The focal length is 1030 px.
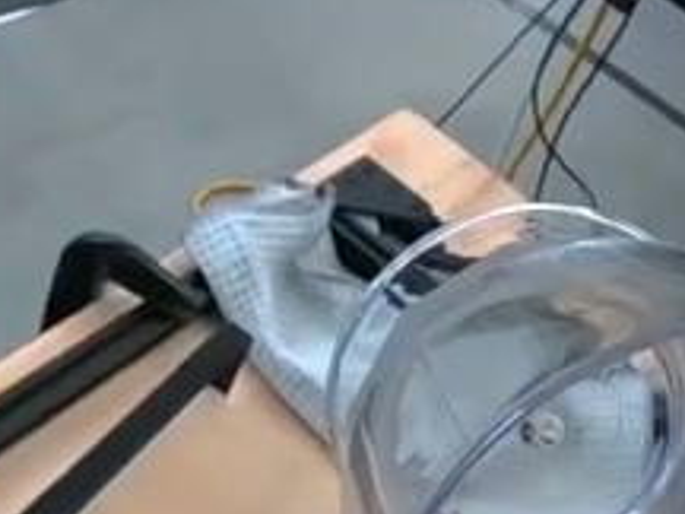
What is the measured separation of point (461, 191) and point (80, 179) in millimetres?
1284

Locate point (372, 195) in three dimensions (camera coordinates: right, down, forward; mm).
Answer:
(18, -39, 690)

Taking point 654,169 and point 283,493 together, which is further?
point 654,169

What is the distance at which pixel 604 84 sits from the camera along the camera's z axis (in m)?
2.791

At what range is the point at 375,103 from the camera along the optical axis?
2.392 meters

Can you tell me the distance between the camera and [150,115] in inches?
82.72

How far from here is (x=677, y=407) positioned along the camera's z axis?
17.4 centimetres

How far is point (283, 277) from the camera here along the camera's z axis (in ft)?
1.942

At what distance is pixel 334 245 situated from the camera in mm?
641

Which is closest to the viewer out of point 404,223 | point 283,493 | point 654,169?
point 283,493

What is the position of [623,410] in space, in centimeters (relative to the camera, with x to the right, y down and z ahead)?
(4.7, 2.6, 17.6)

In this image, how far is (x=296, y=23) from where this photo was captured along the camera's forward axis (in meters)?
2.516

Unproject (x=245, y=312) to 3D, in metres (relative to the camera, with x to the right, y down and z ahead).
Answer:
(-0.054, 0.031, 0.568)

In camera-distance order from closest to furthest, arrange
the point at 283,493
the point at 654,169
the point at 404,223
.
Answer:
the point at 283,493 < the point at 404,223 < the point at 654,169

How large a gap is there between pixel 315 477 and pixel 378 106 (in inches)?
81.53

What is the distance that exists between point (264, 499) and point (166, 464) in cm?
3.5

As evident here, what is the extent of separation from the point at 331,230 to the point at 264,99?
5.435 feet

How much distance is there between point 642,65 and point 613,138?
0.413 meters

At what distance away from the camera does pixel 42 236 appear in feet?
5.802

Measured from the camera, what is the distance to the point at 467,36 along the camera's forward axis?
273.4cm

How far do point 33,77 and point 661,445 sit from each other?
204.0 cm
